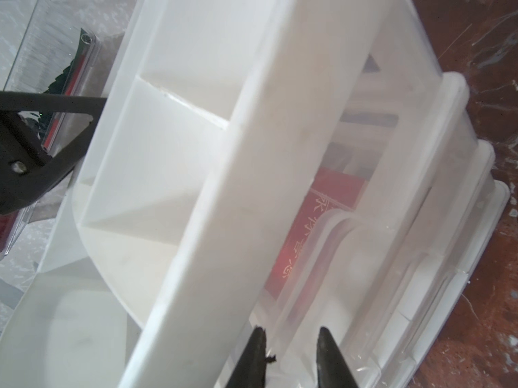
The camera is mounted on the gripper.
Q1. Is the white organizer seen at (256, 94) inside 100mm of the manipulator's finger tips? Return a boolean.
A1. True

